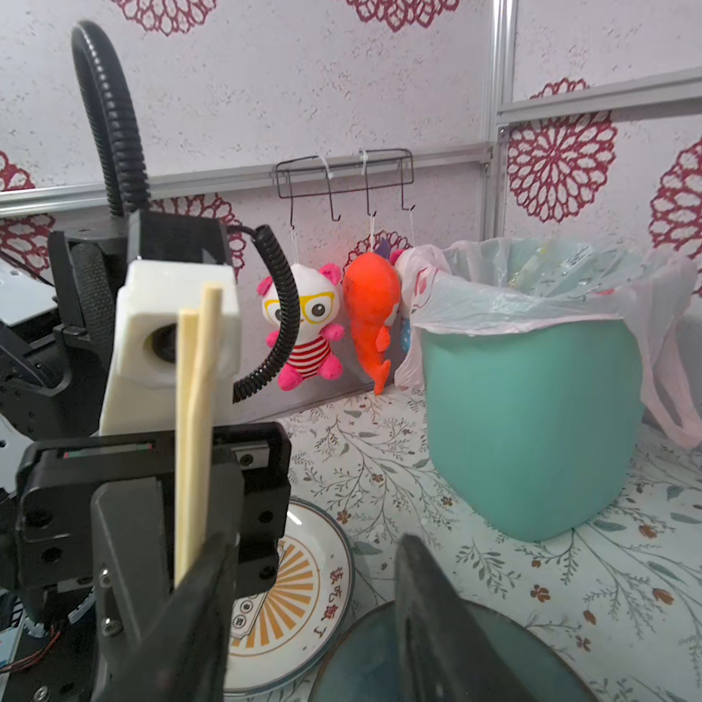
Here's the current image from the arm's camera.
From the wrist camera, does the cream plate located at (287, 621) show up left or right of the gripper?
Left, as far as I can tell.
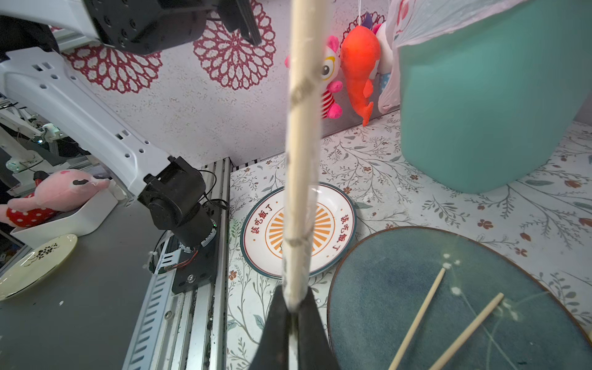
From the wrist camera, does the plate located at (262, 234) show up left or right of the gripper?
Left, as far as I can tell.
